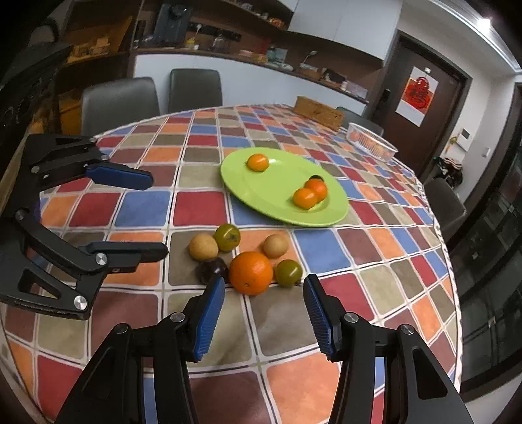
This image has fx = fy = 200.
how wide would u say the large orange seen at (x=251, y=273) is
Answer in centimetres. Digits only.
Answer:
4
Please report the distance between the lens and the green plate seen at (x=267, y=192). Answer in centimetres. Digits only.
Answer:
31
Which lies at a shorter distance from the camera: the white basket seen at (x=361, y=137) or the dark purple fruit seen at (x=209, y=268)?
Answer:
dark purple fruit
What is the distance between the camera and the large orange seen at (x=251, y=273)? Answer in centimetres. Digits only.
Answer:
16
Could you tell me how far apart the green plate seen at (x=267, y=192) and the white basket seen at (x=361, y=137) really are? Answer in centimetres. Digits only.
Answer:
69
